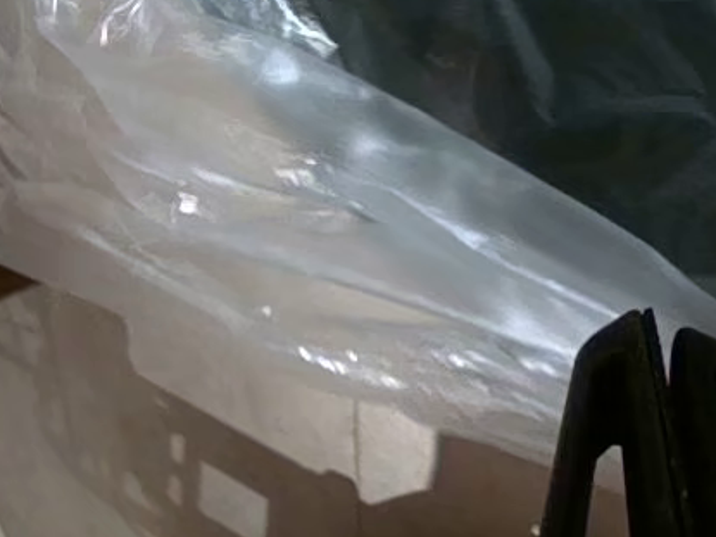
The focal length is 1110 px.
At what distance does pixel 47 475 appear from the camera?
1.012 m

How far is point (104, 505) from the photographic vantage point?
3.174ft

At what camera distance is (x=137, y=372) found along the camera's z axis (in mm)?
836

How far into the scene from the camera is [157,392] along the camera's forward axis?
32.64 inches

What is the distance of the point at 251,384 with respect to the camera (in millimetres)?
748

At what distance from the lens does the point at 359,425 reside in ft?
2.250

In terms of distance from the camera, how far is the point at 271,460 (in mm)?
766
